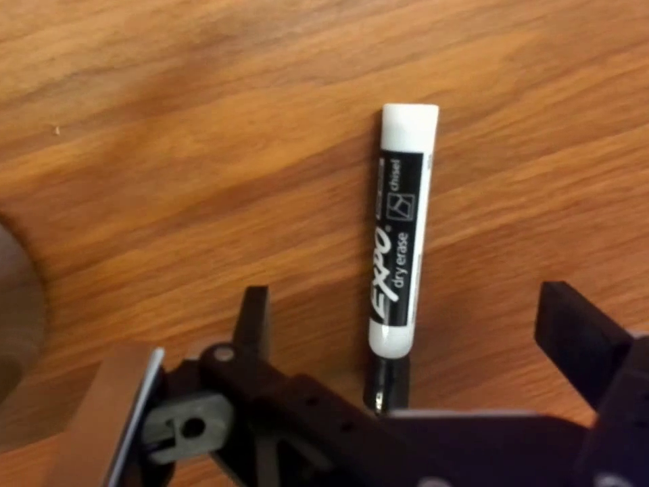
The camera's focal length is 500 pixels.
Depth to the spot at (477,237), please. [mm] 193 mm
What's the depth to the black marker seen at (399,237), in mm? 172 mm
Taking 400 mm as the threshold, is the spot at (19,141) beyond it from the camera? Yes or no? no
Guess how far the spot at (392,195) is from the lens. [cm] 16.9 cm
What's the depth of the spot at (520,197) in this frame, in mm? 191 mm
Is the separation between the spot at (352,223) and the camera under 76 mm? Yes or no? no
